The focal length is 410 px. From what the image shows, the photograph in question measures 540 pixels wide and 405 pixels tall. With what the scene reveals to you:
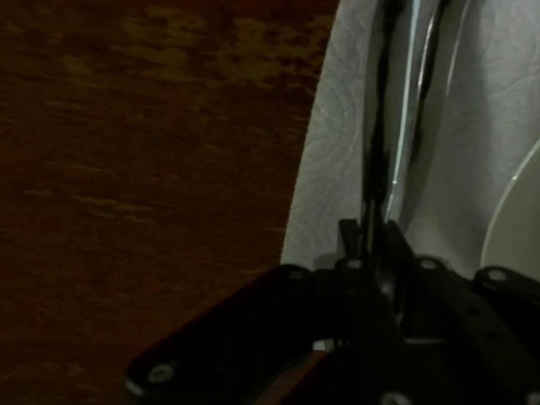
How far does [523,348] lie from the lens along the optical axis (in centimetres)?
8.2

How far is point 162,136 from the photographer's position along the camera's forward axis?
0.206 metres

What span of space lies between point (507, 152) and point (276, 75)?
12.7 centimetres

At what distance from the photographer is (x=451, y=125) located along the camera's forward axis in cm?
20.7

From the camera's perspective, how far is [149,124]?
0.202 m

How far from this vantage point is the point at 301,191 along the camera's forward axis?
0.732 ft

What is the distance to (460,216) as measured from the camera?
0.231m

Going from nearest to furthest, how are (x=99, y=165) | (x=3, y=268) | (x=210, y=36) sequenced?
(x=210, y=36) < (x=99, y=165) < (x=3, y=268)

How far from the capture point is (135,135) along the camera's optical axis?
205 mm

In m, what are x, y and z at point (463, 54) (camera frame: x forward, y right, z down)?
(0.190, 0.091, -0.070)

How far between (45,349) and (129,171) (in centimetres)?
14.1

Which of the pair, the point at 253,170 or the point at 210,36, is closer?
the point at 210,36

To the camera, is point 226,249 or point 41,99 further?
point 226,249

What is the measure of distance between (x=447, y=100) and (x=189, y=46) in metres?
0.126

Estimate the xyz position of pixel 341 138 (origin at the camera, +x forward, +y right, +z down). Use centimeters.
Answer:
(20.7, 3.6, -3.2)

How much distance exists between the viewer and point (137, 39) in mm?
185

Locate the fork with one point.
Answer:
(377, 141)

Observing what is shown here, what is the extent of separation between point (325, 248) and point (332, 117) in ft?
0.259
